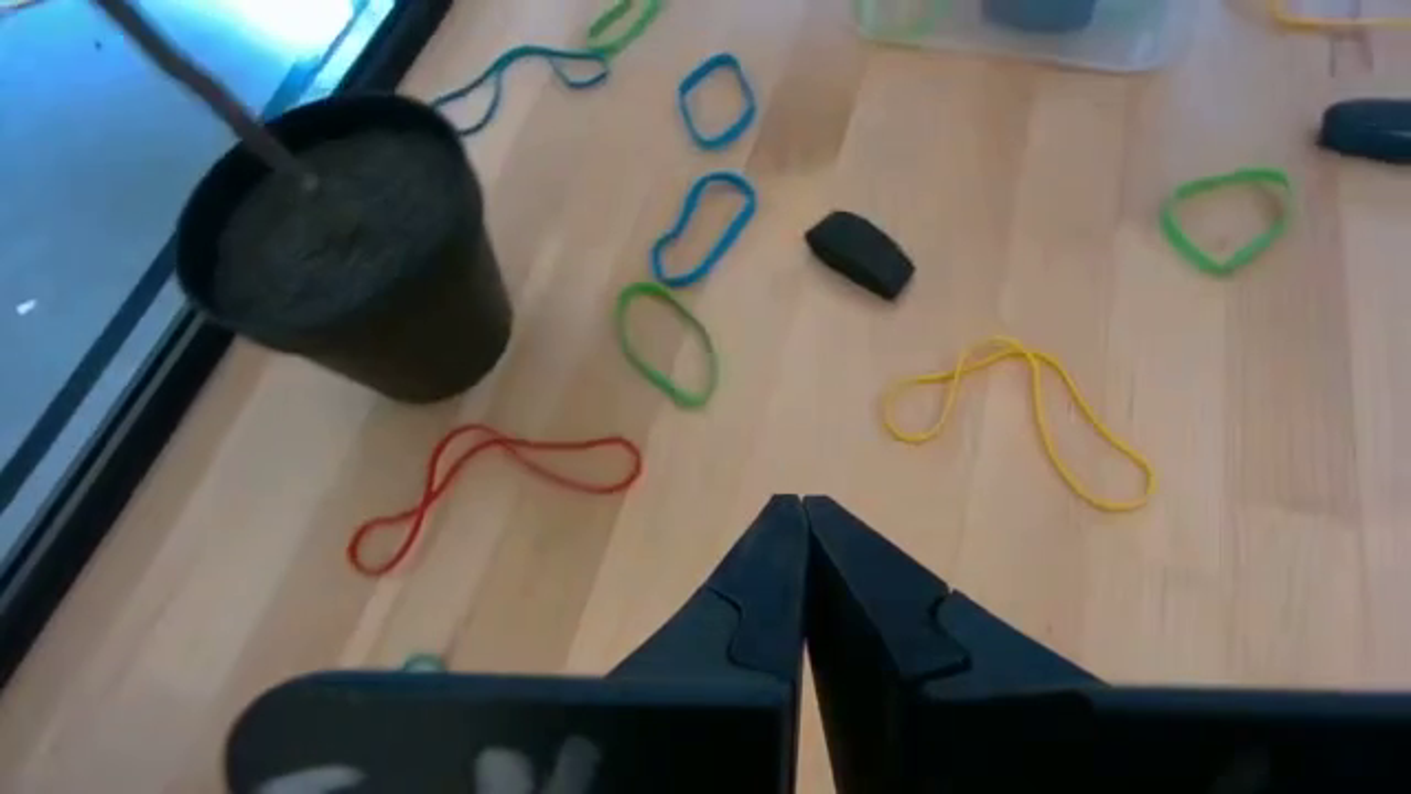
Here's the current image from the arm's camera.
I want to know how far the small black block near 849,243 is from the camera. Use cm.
Approx. 34 cm
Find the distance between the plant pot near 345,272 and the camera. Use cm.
Approx. 28 cm
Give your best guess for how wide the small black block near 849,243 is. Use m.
Approx. 0.03 m
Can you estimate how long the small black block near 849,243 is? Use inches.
Approx. 2 in
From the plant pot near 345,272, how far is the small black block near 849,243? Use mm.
Approx. 218 mm
